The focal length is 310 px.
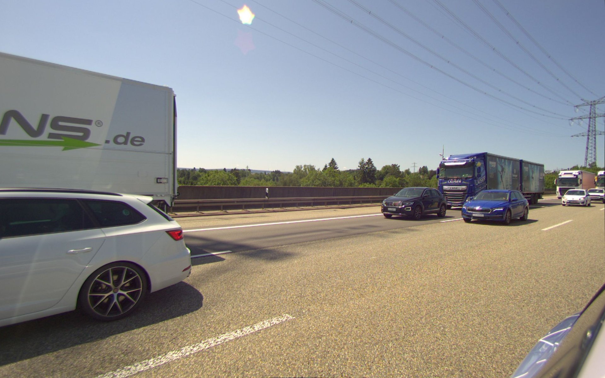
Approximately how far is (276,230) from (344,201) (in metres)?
14.7

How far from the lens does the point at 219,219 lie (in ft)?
45.6

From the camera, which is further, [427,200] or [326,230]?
[427,200]

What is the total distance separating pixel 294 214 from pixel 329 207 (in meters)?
4.55

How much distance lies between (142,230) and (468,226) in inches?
474

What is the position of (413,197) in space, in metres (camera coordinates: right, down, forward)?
(5.44, 0.58, 14.78)

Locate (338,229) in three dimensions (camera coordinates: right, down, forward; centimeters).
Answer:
(141, 147, 1090)

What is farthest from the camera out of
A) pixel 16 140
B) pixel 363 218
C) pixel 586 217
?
pixel 586 217

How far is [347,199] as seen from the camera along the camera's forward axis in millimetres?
22889

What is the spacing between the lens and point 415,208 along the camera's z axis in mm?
14481

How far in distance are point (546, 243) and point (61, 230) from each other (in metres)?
10.7

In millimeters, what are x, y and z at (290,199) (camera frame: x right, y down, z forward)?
(-496, 821, 19474)

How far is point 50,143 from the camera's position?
579cm

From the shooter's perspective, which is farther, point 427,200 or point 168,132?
point 427,200

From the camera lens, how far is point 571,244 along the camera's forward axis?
329 inches

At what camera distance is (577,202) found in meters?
26.8

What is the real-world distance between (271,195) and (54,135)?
14.5 meters

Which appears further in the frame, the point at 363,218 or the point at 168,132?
the point at 363,218

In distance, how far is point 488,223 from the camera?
13.3 meters

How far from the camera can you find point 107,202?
3626mm

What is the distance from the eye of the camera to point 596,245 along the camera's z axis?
8.07 metres

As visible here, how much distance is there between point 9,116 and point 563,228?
54.4 feet

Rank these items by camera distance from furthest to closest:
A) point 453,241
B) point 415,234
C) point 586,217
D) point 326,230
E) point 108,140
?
point 586,217, point 326,230, point 415,234, point 453,241, point 108,140
